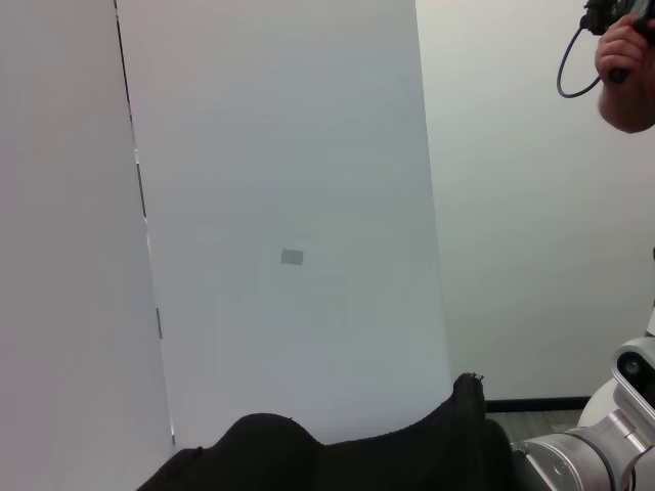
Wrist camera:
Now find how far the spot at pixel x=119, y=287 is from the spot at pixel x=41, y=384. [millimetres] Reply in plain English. roughly 190 millimeters
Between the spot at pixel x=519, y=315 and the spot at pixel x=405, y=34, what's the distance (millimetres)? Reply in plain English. Looks like 1475 millimeters.
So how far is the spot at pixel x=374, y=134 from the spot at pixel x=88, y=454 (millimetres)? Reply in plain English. Roughly 528 millimeters in a straight line.
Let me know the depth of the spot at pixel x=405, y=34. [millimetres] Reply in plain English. Its depth is about 836 millimeters.
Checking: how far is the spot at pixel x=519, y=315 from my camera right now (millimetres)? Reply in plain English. About 2104 millimeters from the camera.
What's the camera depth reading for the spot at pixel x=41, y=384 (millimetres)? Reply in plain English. I'd say 624 millimeters.
